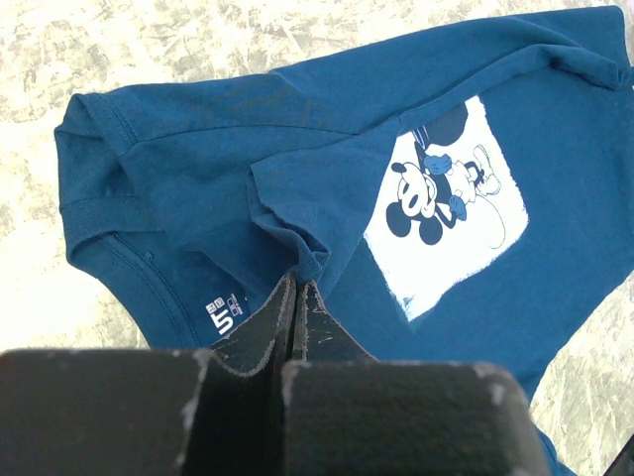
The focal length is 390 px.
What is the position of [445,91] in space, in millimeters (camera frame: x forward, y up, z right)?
(347, 134, 117)

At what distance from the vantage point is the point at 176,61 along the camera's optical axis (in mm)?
255

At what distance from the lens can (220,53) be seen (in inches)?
10.56

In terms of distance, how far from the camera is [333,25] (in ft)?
1.021

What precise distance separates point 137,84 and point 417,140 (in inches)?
8.64

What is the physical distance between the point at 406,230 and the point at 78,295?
0.234m

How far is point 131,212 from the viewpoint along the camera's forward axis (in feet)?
0.727

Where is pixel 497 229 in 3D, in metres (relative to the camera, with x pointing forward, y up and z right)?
(0.361, 0.010, 0.170)

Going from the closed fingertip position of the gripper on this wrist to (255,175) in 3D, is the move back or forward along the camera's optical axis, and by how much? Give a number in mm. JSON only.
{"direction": "forward", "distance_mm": 99}

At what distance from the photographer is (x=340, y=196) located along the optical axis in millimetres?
260

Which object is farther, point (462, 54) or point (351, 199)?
point (462, 54)

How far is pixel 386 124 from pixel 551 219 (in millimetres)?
220

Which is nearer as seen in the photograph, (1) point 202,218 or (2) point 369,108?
(1) point 202,218

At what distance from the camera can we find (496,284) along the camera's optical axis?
351 millimetres

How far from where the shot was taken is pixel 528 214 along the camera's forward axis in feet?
1.251

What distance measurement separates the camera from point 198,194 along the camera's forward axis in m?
0.236

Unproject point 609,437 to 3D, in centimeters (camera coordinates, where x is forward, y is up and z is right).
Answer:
(40.2, -20.6, 30.8)

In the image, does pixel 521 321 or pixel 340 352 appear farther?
pixel 521 321

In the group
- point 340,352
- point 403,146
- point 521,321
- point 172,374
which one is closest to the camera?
point 172,374

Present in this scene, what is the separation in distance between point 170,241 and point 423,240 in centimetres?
19.8

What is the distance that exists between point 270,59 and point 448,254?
0.695 feet

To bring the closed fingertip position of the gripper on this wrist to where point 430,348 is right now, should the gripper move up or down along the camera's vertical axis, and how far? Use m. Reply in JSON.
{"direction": "down", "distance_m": 0.069}

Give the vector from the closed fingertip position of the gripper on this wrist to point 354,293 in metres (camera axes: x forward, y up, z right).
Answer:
(0.139, -0.021, 0.034)

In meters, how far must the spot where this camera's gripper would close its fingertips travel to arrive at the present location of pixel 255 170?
0.123

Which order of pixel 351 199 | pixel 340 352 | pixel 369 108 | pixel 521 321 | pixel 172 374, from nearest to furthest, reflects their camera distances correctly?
pixel 172 374, pixel 340 352, pixel 351 199, pixel 369 108, pixel 521 321

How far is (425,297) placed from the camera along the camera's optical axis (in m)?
0.315

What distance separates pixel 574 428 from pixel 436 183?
0.284 m
